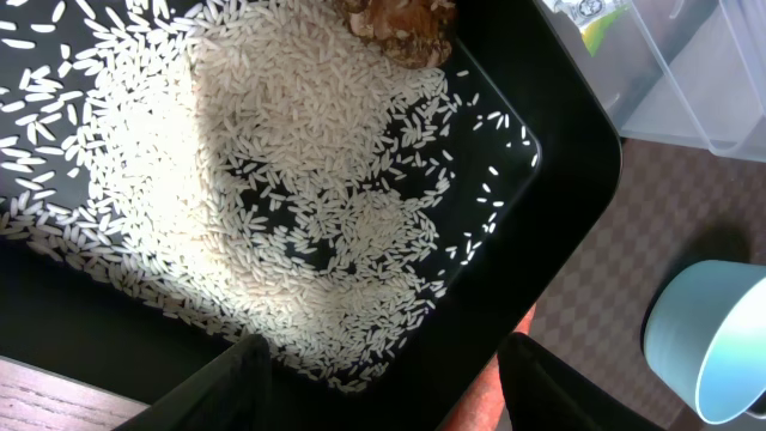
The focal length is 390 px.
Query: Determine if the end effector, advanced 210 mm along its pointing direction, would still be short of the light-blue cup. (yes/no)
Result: no
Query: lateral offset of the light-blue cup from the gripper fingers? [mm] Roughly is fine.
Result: right 206
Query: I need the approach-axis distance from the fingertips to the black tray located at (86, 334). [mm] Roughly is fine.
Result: 23
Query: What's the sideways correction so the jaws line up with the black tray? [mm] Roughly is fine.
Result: left 95
